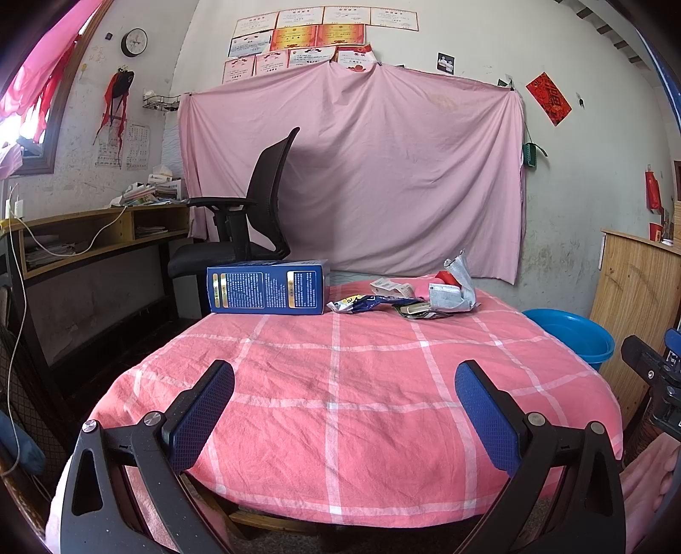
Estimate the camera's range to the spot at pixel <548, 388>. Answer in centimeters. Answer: 18.1 cm
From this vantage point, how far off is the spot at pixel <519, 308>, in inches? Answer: 51.3 in
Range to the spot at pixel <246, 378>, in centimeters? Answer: 22.3 cm
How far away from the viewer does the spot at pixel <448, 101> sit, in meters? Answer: 0.985 m
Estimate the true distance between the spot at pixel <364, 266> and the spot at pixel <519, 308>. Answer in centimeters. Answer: 97.9 cm
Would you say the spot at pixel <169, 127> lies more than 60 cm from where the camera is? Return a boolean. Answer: true
